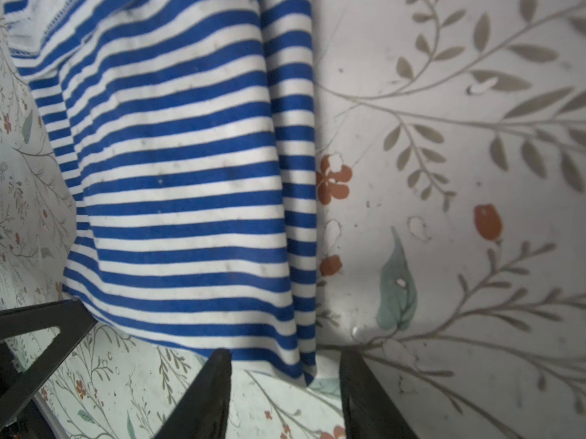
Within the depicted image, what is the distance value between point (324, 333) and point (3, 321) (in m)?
0.153

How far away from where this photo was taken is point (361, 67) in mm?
87

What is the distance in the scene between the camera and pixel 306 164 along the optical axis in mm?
93

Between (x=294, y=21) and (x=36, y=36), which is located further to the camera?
(x=36, y=36)

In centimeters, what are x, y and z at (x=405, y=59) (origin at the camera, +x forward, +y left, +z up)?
(8.1, -3.4, 4.5)

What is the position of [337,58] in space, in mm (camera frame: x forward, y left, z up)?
(90, -15, 51)

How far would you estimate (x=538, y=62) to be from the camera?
0.220ft

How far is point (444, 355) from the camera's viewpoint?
8.6 cm

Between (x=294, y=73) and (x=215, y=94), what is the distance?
0.028 meters

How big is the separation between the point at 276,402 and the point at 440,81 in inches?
5.15

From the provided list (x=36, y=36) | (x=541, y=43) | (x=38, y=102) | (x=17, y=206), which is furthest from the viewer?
(x=17, y=206)

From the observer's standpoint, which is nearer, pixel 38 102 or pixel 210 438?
pixel 210 438

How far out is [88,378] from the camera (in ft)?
0.706

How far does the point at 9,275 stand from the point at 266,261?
0.365m

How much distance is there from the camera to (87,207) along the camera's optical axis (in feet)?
0.422

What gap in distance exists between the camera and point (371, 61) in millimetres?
85

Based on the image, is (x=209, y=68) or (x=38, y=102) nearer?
(x=209, y=68)

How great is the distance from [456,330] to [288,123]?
0.265 ft

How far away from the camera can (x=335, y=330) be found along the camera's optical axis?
10.3cm

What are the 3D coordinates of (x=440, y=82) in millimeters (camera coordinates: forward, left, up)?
(77, -42, 37)

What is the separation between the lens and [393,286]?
0.090 meters

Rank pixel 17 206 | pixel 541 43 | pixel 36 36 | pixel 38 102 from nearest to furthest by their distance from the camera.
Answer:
1. pixel 541 43
2. pixel 36 36
3. pixel 38 102
4. pixel 17 206

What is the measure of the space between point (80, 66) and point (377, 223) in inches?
5.86
